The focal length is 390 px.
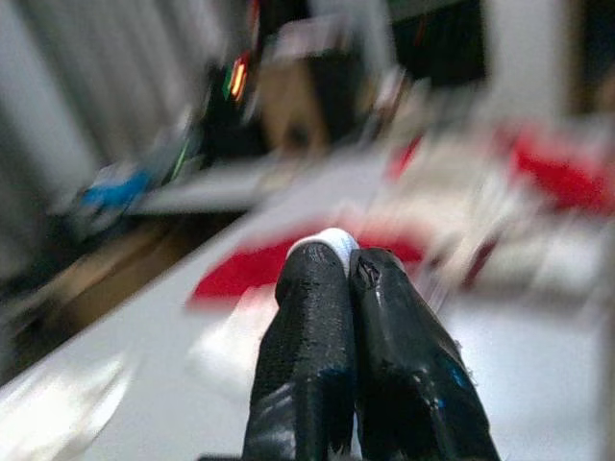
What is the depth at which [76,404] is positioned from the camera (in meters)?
0.486

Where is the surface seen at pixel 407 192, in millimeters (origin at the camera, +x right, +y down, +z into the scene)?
(179, -72, 720)

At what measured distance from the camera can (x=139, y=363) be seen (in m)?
0.558

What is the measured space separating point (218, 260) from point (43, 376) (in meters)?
0.342

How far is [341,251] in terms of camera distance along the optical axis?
0.293 ft

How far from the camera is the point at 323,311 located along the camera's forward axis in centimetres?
6.6

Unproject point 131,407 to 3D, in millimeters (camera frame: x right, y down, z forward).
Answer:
(-221, 217, 479)

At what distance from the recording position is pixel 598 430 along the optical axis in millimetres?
313

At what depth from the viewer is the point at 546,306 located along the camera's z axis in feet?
1.395

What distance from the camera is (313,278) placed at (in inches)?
2.93

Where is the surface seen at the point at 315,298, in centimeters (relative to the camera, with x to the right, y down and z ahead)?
(0.1, 1.2, 6.9)

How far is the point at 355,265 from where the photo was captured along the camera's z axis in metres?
0.086

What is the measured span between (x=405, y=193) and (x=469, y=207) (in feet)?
0.403

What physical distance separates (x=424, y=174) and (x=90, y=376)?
0.622 meters

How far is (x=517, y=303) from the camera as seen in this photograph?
1.453 ft
